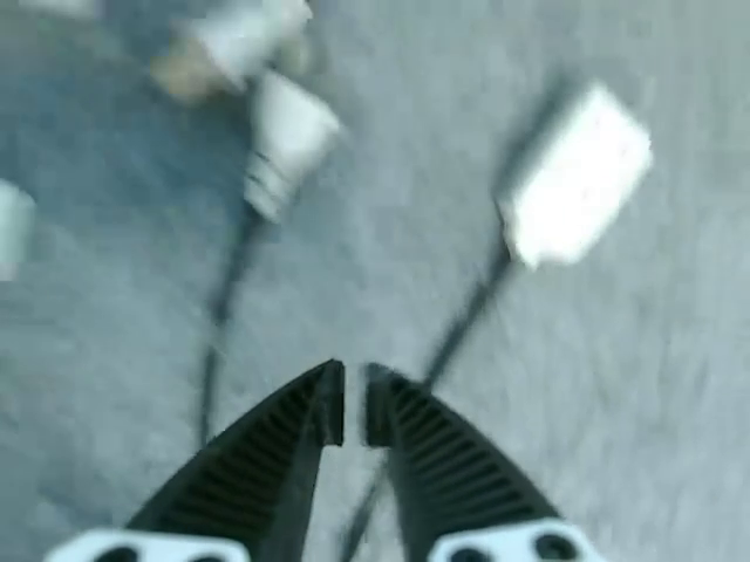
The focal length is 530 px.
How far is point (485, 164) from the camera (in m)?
0.195
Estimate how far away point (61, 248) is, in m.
0.169
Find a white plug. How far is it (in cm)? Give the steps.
Location: (295, 128)
Edge pixels: (244, 195), (309, 93)
Size in pixels = √((309 - 244)² + (195 - 93)²) = 121 px
Real size ≈ 4.1 cm
Depth = focal length · real size / size in pixels = 530 · 4.1 / 121 = 18.0 cm
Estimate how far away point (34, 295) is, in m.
0.168
